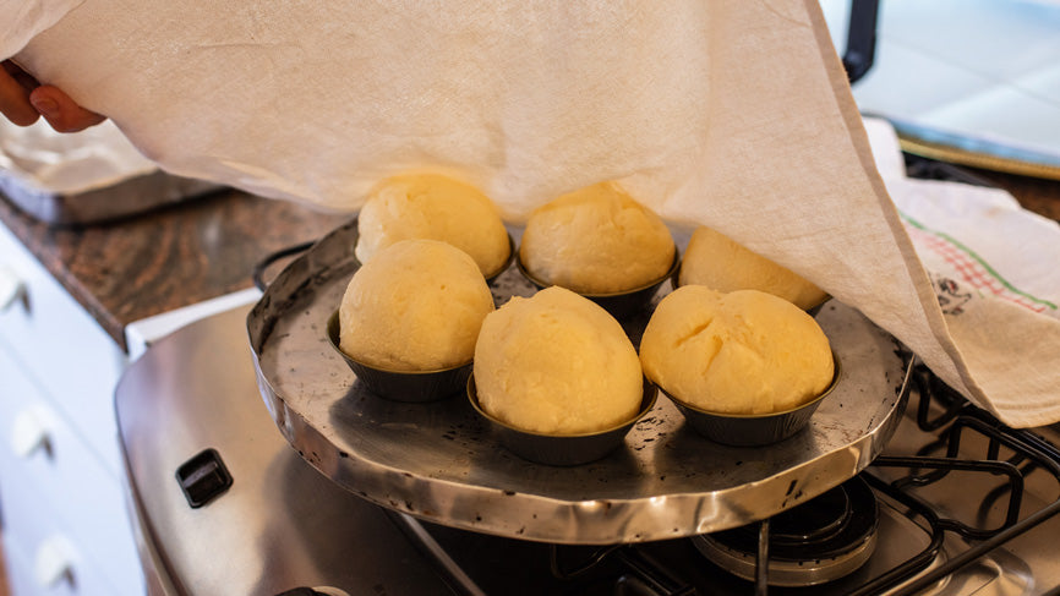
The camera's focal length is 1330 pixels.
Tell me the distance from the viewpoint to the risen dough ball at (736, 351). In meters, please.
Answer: about 0.661 m
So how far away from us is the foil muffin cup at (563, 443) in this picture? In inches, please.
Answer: about 25.6 in
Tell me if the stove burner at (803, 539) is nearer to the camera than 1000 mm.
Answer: yes
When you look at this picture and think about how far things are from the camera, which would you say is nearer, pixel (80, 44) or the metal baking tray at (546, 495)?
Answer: the metal baking tray at (546, 495)
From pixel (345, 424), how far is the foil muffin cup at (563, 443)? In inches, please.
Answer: about 5.0 in
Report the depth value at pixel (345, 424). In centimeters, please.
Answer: about 70.7 cm
